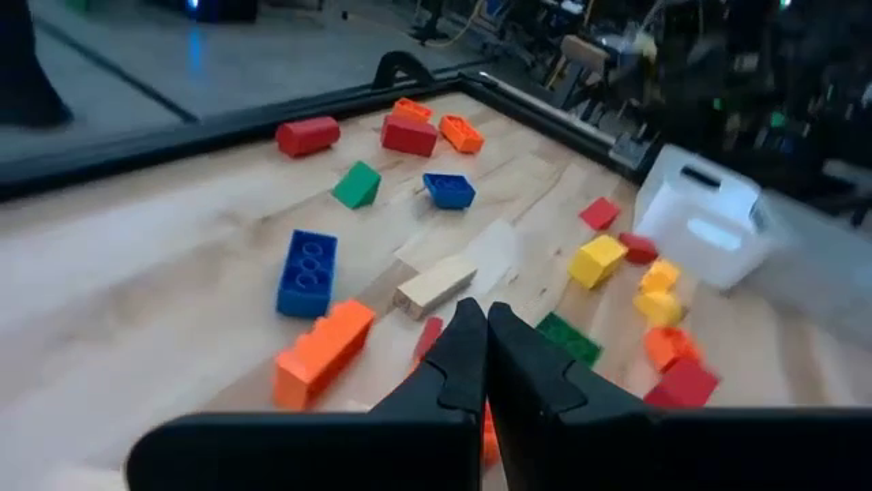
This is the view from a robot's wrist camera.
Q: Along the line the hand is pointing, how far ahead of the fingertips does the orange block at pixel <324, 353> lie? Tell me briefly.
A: The approach-axis offset between the TCP and the orange block at pixel <324, 353> is 4.1 inches.
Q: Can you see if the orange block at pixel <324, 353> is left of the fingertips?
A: yes
